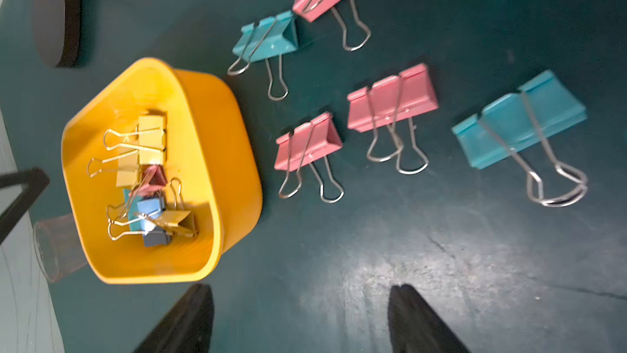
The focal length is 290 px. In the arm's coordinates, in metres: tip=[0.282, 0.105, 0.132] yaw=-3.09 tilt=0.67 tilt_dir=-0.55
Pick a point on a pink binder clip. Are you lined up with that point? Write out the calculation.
Pink binder clip: pixel (315, 135)
Going straight down, the gripper lands at: (396, 200)
Error right in the image ≈ -0.054 m
Error up in the image ≈ 0.040 m
Image right, in the arm's axes = (cos(yaw), sin(yaw)) = (cos(-3.09), sin(-3.09)) = (-0.999, -0.052)
Image up, in the arm's axes = (-sin(yaw), cos(yaw)) = (0.052, -0.999)
Move = error right × image right + error up × image up = -0.054 × (-0.999, -0.052) + 0.040 × (0.052, -0.999) = (0.056, -0.037) m
Goal = tip + move = (0.282, 0.105) + (0.056, -0.037) = (0.338, 0.068) m
Distance to move = √(0.056² + (-0.037)²) = 0.067 m
Lined up (within 0.02 m)? 0.067 ≥ 0.02, so no
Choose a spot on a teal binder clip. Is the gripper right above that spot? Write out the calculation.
Teal binder clip: pixel (529, 115)
Going straight down, the gripper lands at: (396, 200)
Error right in the image ≈ 0.065 m
Error up in the image ≈ 0.056 m
Image right, in the arm's axes = (cos(yaw), sin(yaw)) = (cos(-3.09), sin(-3.09)) = (-0.999, -0.052)
Image up, in the arm's axes = (-sin(yaw), cos(yaw)) = (0.052, -0.999)
Move = error right × image right + error up × image up = 0.065 × (-0.999, -0.052) + 0.056 × (0.052, -0.999) = (-0.062, -0.059) m
Goal = tip + move = (0.282, 0.105) + (-0.062, -0.059) = (0.220, 0.046) m
Distance to move = √((-0.062)² + (-0.059)²) = 0.086 m
Lined up (within 0.02 m)? 0.086 ≥ 0.02, so no
